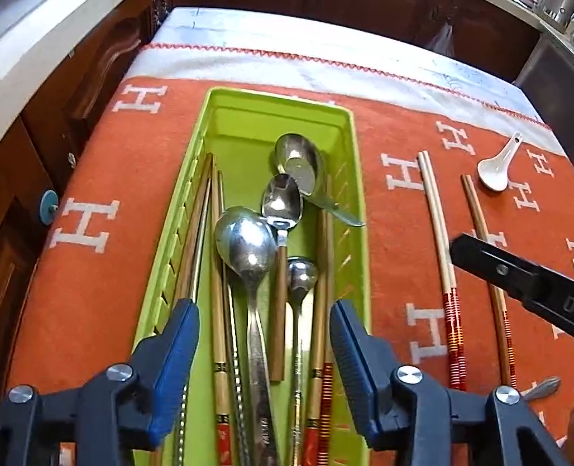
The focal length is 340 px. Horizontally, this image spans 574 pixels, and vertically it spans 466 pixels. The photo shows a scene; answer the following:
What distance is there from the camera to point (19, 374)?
0.154 meters

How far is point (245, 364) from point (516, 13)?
4.093ft

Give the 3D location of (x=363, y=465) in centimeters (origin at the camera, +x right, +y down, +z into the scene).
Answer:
(3.9, 11.1, 13.3)

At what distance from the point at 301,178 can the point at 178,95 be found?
159mm

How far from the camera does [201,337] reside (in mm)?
198

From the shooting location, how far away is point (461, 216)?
0.970 ft

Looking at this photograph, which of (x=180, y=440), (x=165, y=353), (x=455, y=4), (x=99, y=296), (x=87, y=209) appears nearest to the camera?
(x=165, y=353)

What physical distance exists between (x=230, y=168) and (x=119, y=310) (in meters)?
0.139

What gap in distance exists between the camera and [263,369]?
0.599 feet

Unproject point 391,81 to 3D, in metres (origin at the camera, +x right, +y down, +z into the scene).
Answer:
(0.137, -0.193, 0.398)

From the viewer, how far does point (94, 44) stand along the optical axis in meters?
0.311

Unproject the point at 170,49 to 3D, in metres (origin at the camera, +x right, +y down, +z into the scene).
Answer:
(-0.135, -0.218, 0.350)

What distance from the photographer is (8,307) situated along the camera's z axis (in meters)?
0.230

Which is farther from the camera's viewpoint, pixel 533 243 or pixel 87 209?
pixel 533 243

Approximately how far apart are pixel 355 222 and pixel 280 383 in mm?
107

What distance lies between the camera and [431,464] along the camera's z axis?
0.163 feet

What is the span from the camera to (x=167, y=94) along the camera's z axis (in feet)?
1.004

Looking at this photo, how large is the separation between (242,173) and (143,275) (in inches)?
4.43

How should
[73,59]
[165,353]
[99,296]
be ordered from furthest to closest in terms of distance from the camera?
[73,59]
[99,296]
[165,353]

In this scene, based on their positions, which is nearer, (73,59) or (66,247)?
(66,247)

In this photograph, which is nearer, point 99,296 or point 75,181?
point 99,296

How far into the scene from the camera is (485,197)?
31.8cm

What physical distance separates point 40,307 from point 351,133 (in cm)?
25.7
